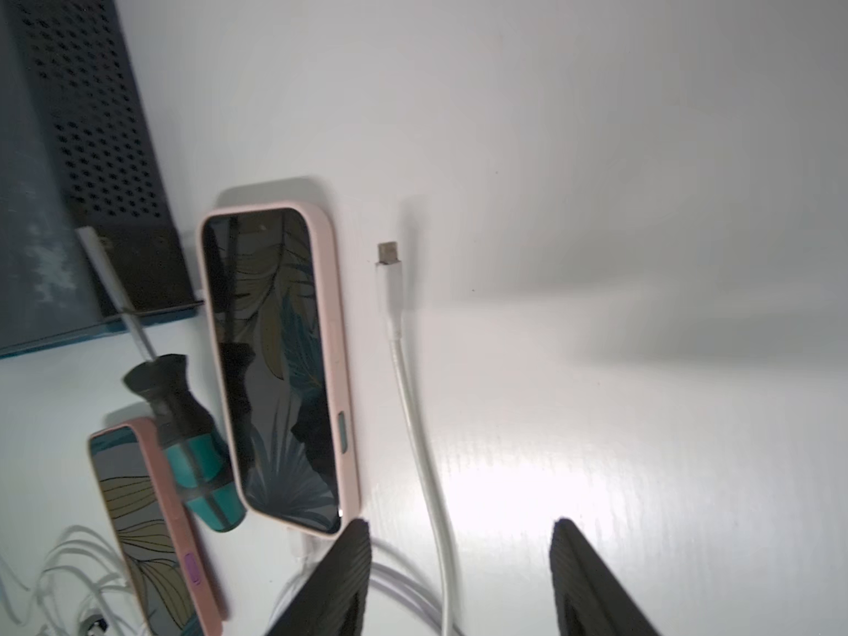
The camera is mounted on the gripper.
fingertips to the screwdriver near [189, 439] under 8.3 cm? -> No
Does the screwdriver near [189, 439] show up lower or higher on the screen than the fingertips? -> Higher
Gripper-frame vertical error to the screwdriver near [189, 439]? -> Down 4.3 cm
